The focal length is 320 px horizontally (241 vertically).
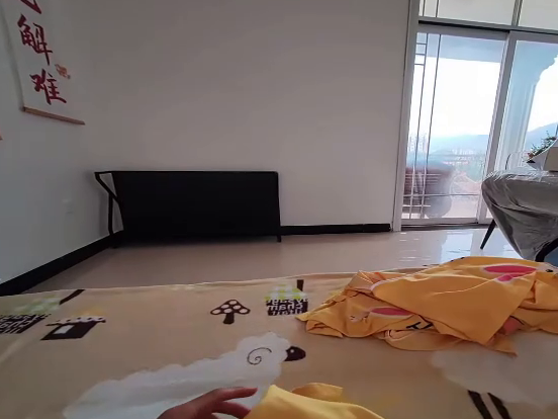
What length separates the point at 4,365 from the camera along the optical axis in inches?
25.33

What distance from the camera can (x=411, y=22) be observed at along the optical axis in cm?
219.3

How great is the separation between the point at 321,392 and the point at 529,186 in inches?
54.24

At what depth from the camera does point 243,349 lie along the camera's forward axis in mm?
609

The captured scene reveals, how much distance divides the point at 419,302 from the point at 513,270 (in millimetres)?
261

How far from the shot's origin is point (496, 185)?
57.04 inches

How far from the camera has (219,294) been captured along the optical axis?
88.2 centimetres

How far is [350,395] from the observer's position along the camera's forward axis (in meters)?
0.450

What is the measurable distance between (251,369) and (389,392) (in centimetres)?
23.7

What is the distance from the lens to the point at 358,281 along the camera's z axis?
0.760 metres

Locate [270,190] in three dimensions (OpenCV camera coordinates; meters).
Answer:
(-0.049, -0.173, 2.422)

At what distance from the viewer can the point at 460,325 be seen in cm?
53.8

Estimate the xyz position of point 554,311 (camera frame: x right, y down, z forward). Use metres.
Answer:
(0.560, 0.277, 0.559)

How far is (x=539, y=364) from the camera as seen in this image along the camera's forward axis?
18.10 inches

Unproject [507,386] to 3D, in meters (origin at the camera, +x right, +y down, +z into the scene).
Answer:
(0.351, 0.364, 0.425)
